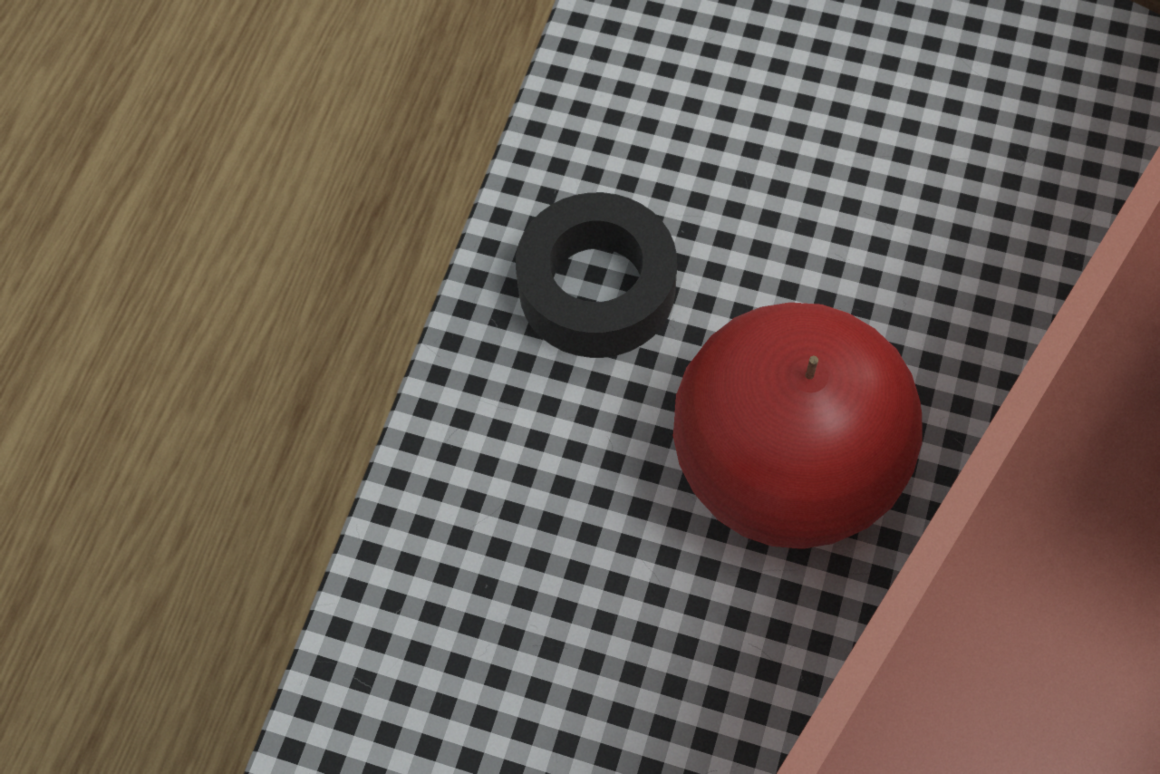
If I'm looking through this camera, how far away is the surface at column 1075, row 438? Roughly is fine.
Answer:
About 19 in
In this picture, how far from the camera is the surface at column 898, row 449? Roughly is fine.
Answer:
About 16 in
Calculate the distance from the surface at column 675, row 469 to the surface at column 623, row 633. Roughly is fine.
Answer:
About 2 in
Report the depth value at the surface at column 675, row 469. Roughly is fine.
Answer:
About 19 in
So how far away from us is the surface at column 974, row 709 in this picture? Roughly is fine.
Answer:
About 17 in
